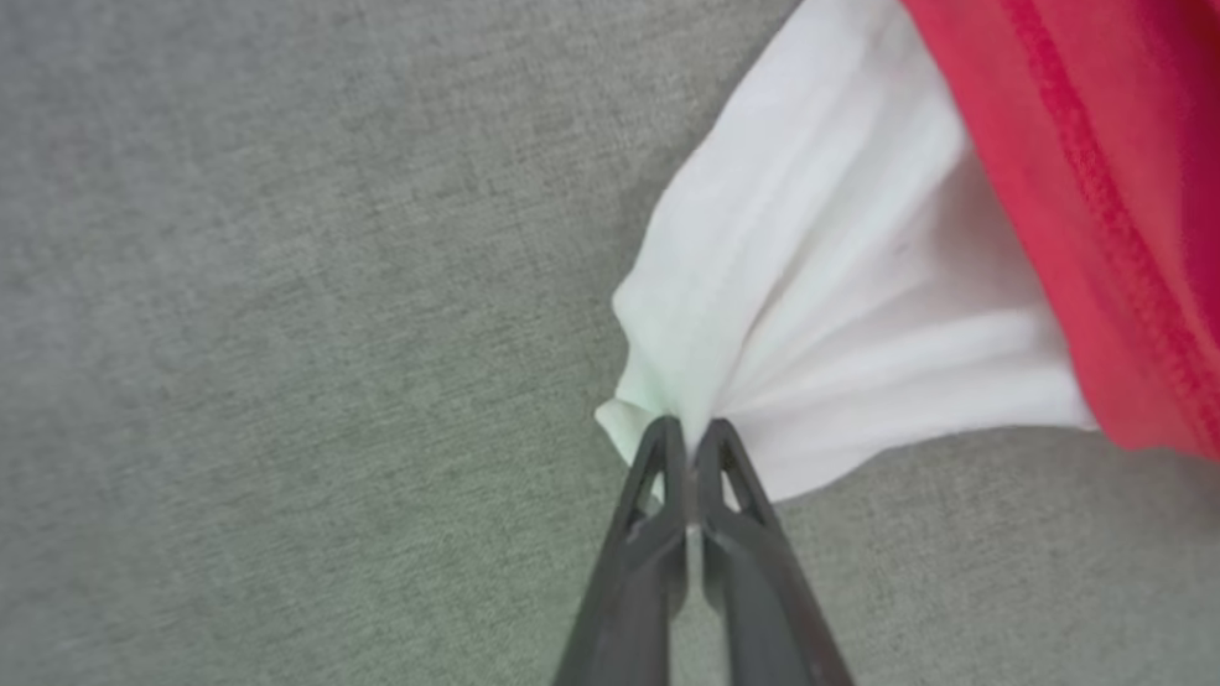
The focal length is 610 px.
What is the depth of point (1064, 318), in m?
0.11
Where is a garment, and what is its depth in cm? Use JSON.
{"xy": [1209, 198], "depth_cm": 10.5}
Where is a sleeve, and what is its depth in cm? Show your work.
Position in the image: (850, 285)
Edge pixels: (628, 354), (989, 183)
Apparent span = sqrt((989 - 628)^2 + (354 - 183)^2) = 399 px
True span: about 7.3 cm
Distance from the camera = focal length * true span / apparent span = 610 * 7.3 / 399 = 11.2 cm
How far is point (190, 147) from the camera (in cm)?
10.6
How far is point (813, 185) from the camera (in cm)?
10.7
